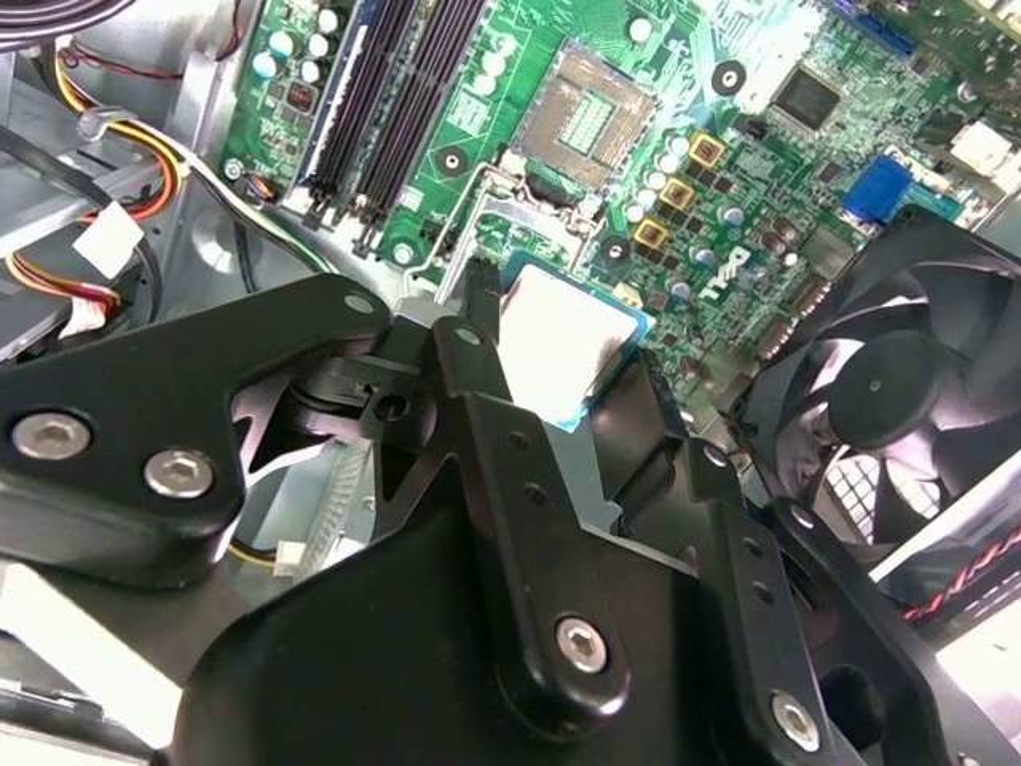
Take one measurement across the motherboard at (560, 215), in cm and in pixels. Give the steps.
Physical size ≈ 24.5 cm
Opposite edges: (300, 215), (985, 215)
Size in the image = 985 - 300 = 685 px
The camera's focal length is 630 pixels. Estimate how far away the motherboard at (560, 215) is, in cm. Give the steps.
Distance from the camera = focal length * physical size / size in the image = 630 * 24.5 / 685 = 22.5 cm
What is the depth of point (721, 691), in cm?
7.1
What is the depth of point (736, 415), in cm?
23.2
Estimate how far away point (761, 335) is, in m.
0.281
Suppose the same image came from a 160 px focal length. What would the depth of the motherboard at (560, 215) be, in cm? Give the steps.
Distance from the camera = focal length * physical size / size in the image = 160 * 24.5 / 685 = 5.7 cm
